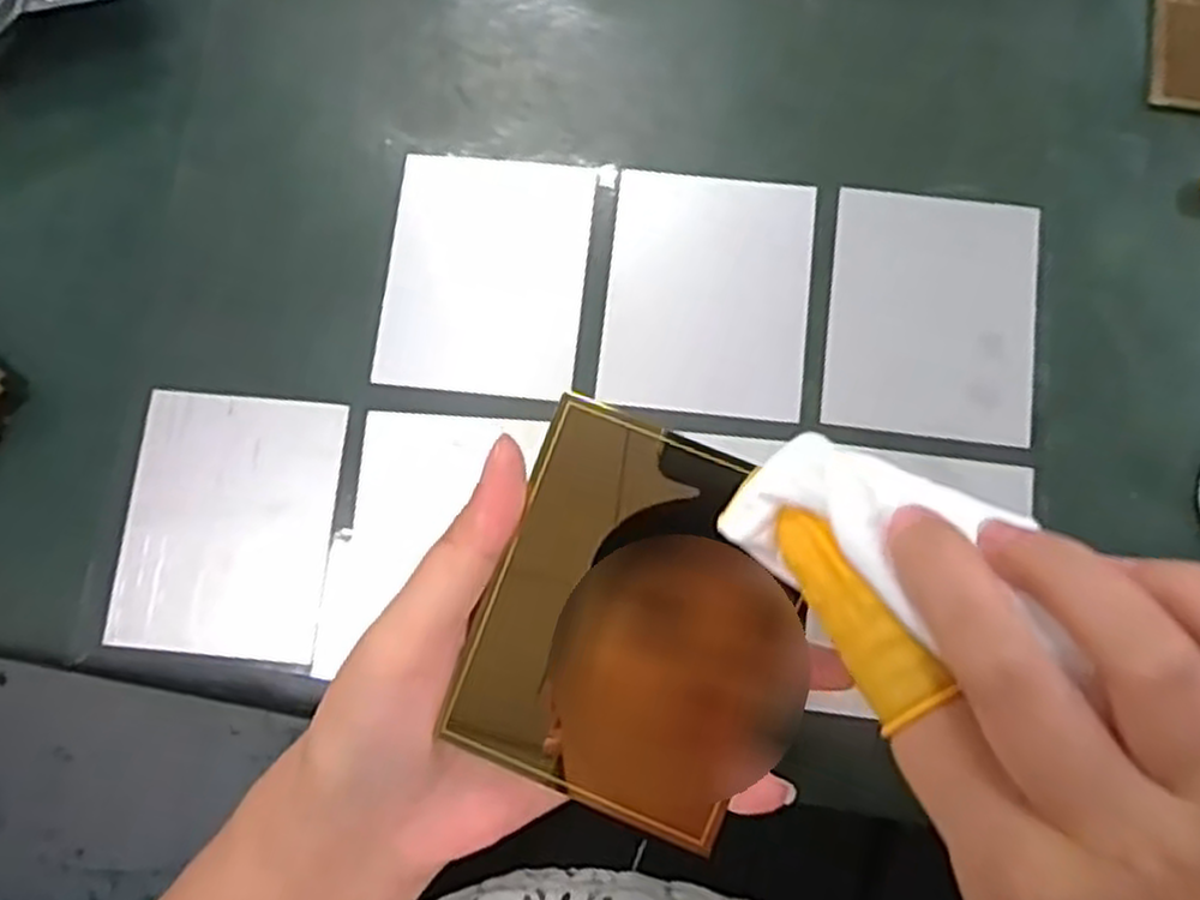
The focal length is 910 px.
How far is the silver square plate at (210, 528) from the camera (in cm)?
35.3
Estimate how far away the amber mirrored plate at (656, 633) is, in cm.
24.4
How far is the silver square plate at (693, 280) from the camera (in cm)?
36.5
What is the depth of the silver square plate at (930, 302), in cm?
36.1
